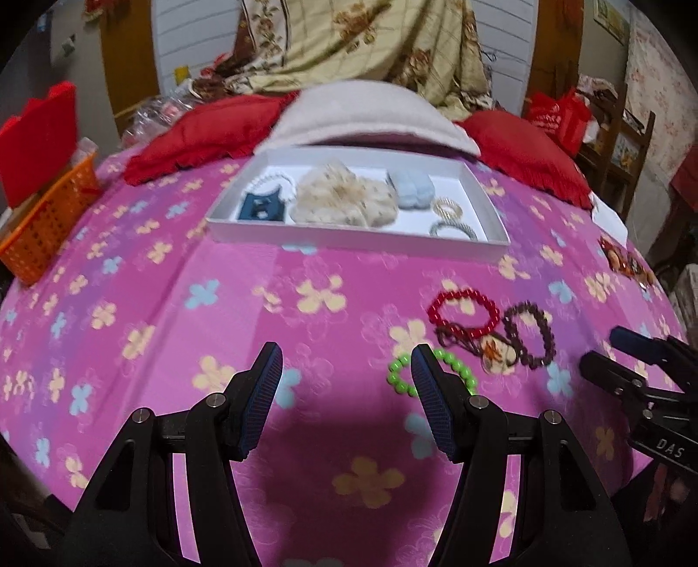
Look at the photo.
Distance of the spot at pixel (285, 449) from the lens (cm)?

15.6

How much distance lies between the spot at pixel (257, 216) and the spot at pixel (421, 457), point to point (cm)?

30.5

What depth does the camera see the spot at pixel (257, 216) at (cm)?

31.2

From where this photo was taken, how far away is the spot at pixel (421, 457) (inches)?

6.0

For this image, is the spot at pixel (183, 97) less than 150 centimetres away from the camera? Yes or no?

yes

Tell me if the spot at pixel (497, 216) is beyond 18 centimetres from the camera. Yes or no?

yes

